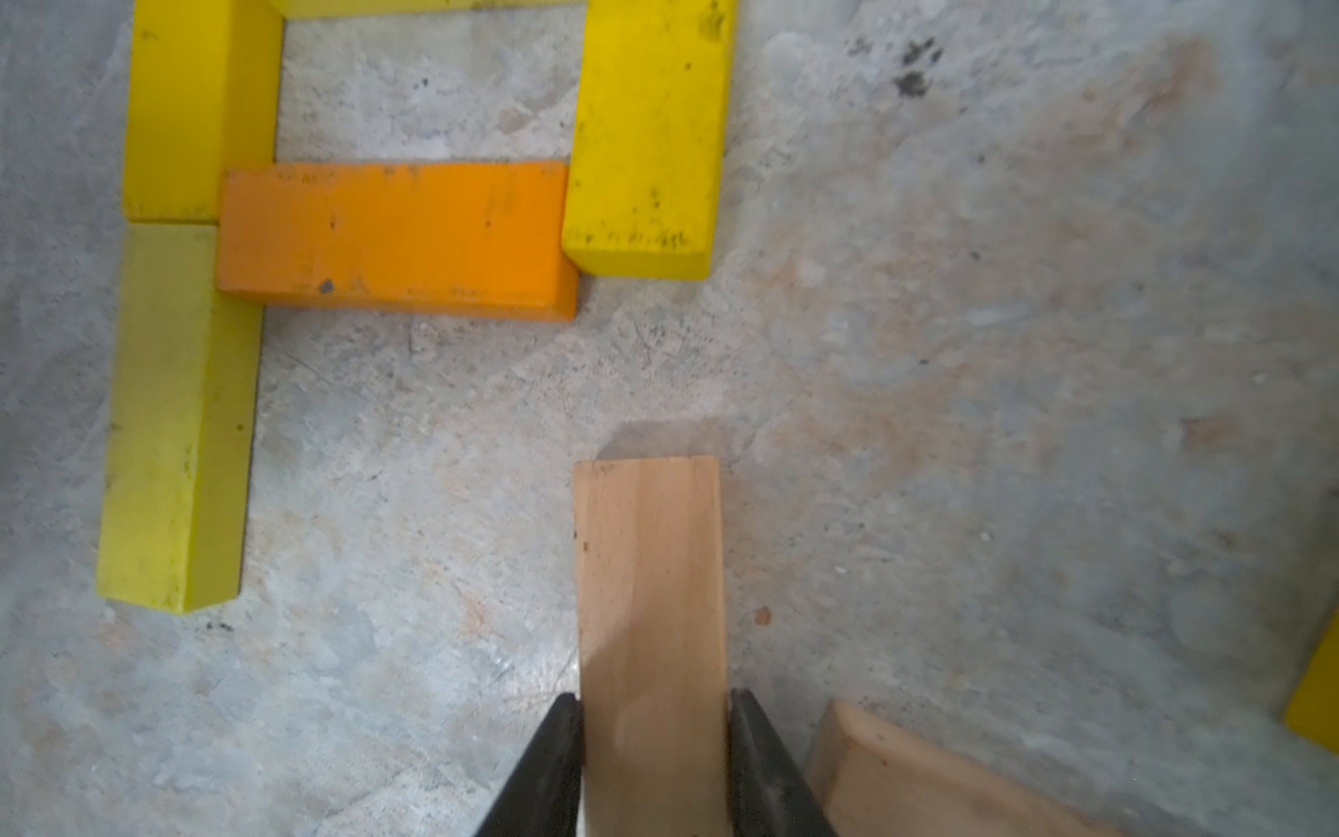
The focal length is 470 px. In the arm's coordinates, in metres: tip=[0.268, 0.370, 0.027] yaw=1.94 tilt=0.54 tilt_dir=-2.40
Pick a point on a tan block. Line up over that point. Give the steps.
Tan block: pixel (650, 579)
Spot straight below the gripper: (651, 711)
Offset right in the image ≈ 0.001 m
Offset up in the image ≈ 0.025 m
Image right, in the arm's axes = (cos(yaw), sin(yaw)) = (cos(1.94), sin(1.94)) = (-0.361, 0.933)
Image up, in the arm's axes = (-sin(yaw), cos(yaw)) = (-0.933, -0.361)
Move = offset right · image right + offset up · image up = 0.001 · (-0.361, 0.933) + 0.025 · (-0.933, -0.361) = (-0.024, -0.008) m
New position = tip + move = (0.268, 0.370) + (-0.024, -0.008) = (0.244, 0.362) m
Distance to move = √((-0.024)² + (-0.008)²) = 0.025 m
Lined up before moving (within 0.02 m)? 0.025 ≥ 0.02, so no
